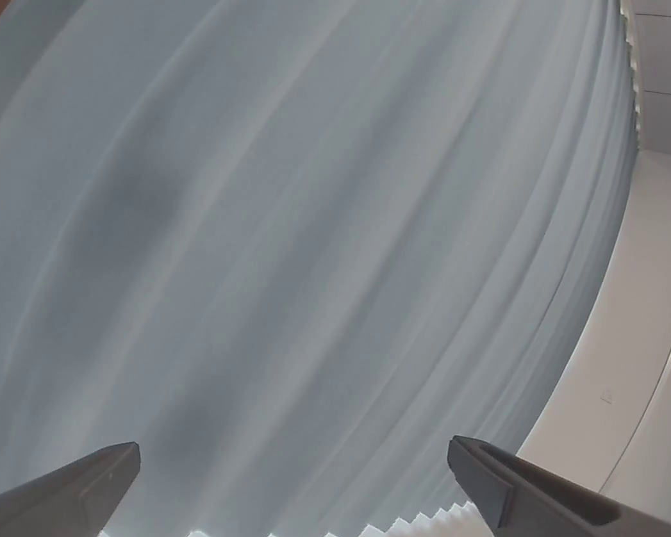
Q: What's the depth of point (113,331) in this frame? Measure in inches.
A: Approximately 10.0 in.
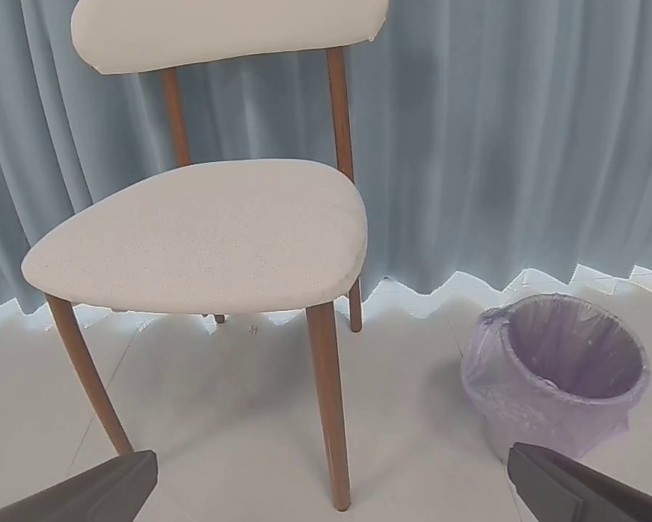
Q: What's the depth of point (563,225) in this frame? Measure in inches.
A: Approximately 34.6 in.
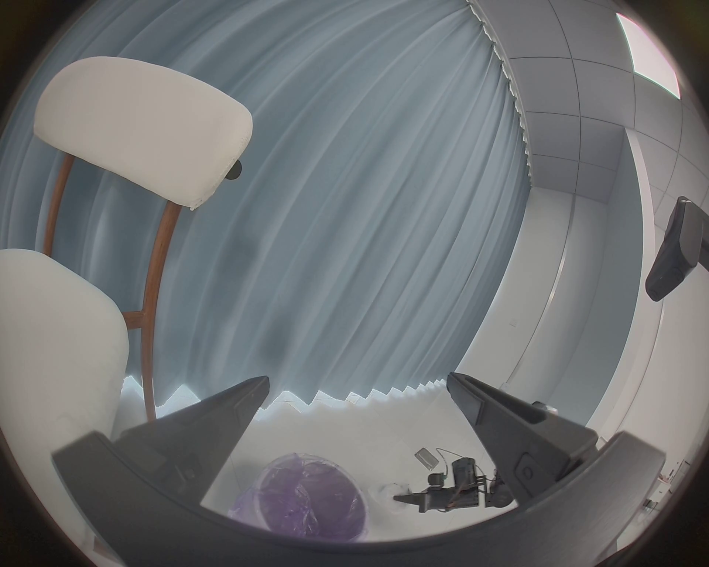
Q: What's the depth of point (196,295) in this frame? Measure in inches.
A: Approximately 16.1 in.
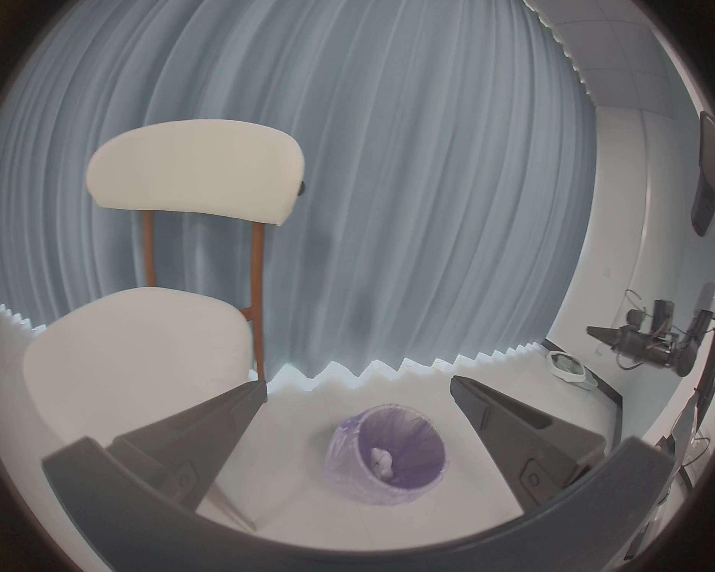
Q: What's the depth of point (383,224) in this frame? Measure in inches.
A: Approximately 24.4 in.
